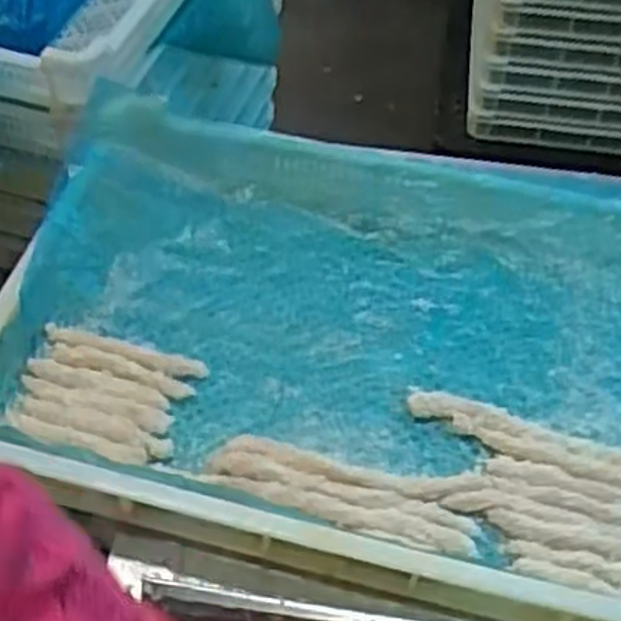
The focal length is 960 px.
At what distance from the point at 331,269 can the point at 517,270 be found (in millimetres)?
155

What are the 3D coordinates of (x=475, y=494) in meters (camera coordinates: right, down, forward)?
(0.115, 0.129, 0.658)

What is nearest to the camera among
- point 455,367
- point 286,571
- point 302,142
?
point 286,571

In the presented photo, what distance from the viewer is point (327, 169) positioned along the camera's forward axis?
34.34 inches

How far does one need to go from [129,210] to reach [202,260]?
3.02 inches

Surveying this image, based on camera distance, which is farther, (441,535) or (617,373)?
(617,373)

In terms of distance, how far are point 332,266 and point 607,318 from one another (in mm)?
228

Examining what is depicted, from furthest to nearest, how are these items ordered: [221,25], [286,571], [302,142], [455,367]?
[221,25] → [302,142] → [455,367] → [286,571]

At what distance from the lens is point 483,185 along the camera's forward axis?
86.0 centimetres

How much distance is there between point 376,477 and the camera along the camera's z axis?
0.66m

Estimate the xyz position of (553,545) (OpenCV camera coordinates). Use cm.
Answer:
(16.3, 15.8, 63.3)

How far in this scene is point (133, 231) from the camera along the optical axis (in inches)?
32.23

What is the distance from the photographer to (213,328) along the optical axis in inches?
30.70

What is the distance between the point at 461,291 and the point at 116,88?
357 mm

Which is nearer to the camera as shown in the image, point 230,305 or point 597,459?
point 597,459

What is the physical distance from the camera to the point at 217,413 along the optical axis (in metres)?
0.71

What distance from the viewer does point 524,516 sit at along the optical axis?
64.6 centimetres

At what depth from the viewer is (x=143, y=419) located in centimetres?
68.4

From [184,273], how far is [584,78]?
1434 mm

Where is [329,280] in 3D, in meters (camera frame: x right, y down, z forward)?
(0.016, -0.023, 0.810)

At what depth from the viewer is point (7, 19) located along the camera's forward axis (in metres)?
0.98

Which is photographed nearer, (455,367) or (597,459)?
(597,459)

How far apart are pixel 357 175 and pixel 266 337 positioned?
19.1 cm
